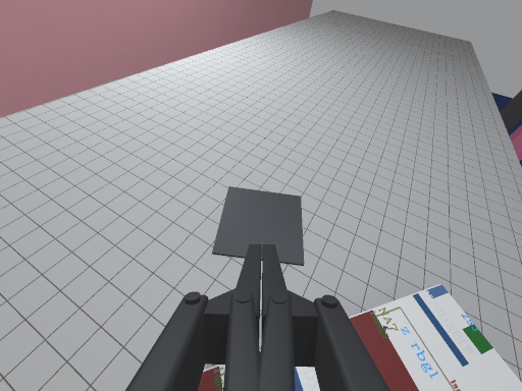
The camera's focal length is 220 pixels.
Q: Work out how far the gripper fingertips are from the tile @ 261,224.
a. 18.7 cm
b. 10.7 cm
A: b
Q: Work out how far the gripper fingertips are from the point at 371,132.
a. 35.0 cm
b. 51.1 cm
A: a
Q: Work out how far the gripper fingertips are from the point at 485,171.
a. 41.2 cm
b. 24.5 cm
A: a
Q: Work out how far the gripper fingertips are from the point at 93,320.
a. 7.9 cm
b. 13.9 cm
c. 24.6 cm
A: b
